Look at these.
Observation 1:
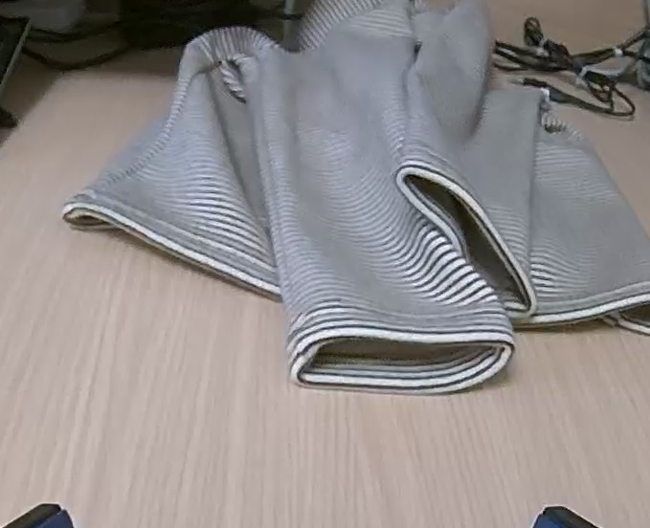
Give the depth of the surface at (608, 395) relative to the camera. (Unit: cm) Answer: 29.9cm.
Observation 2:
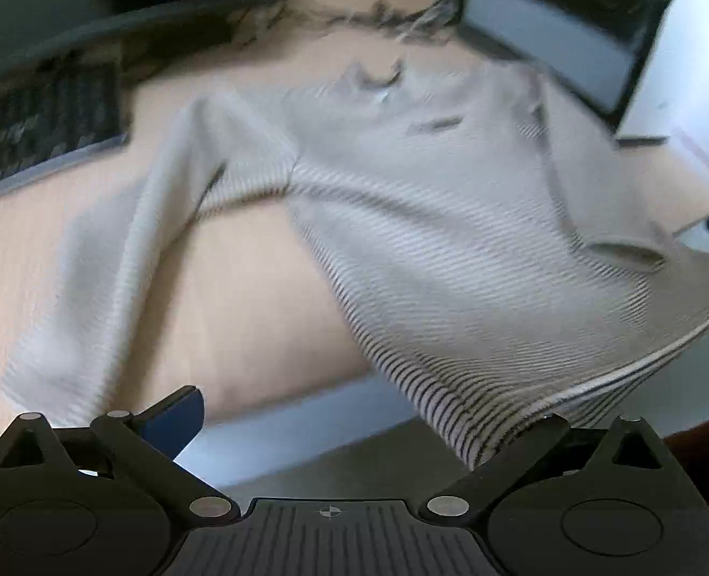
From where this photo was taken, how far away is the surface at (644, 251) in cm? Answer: 23.8cm.
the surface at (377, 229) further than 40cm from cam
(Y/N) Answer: N.
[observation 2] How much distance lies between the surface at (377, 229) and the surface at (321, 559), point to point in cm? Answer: 20.3cm.
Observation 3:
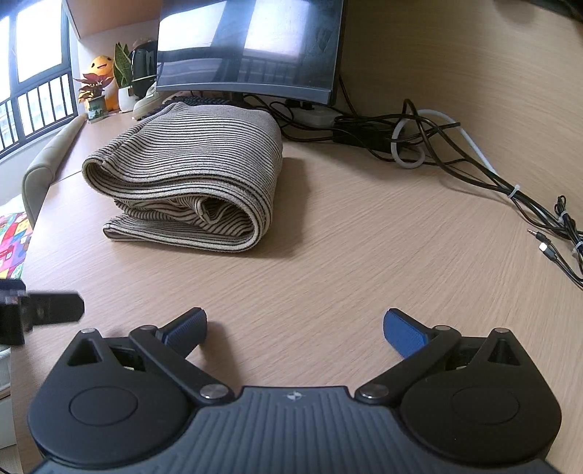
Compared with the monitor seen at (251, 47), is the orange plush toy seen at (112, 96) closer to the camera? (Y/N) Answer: N.
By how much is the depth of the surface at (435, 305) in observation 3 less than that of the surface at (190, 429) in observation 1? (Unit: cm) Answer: 7.9cm.
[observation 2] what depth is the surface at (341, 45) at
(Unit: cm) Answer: 46.3cm.
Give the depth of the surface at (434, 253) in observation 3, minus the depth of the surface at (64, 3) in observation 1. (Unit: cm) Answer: -34.9cm.
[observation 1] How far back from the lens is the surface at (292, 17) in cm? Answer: 53.7cm.
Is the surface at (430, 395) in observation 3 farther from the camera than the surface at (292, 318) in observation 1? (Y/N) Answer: N.
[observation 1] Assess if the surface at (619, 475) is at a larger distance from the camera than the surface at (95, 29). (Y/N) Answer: N.
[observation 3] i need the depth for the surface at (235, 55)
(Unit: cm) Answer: 33.2cm.
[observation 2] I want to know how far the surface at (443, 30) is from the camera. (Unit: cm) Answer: 57.1cm.
